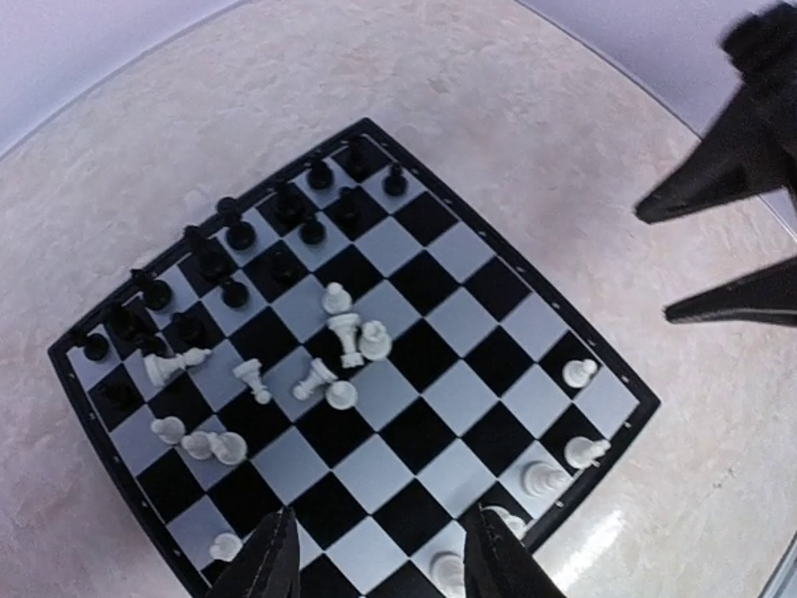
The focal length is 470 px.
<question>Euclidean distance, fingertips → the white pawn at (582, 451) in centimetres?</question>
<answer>~16.7cm</answer>
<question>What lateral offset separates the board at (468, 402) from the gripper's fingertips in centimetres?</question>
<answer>Right 5.1cm</answer>
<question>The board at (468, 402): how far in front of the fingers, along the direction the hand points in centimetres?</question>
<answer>~13.8cm</answer>
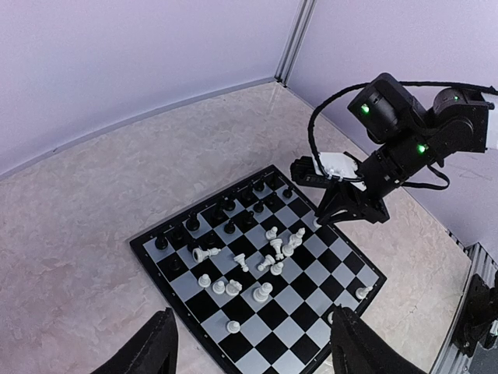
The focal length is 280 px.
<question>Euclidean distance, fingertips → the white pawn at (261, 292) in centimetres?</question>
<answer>~23.3cm</answer>
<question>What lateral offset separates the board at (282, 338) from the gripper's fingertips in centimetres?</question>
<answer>Right 4.1cm</answer>
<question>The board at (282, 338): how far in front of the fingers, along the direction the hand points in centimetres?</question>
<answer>~13.1cm</answer>
